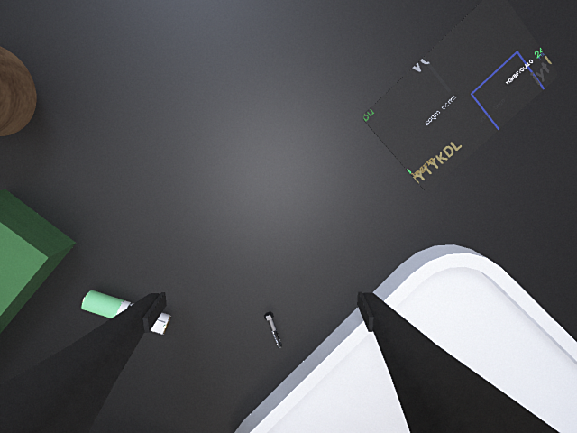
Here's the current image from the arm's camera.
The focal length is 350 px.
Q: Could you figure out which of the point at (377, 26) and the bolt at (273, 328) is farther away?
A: The bolt at (273, 328)
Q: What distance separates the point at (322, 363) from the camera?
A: Approximately 189 mm
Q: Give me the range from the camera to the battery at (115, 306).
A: Approximately 182 mm
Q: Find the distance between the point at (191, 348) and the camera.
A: Approximately 199 mm
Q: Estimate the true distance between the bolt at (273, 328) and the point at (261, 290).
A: Approximately 23 mm
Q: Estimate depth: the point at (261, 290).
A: Approximately 193 mm
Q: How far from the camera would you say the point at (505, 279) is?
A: Approximately 182 mm
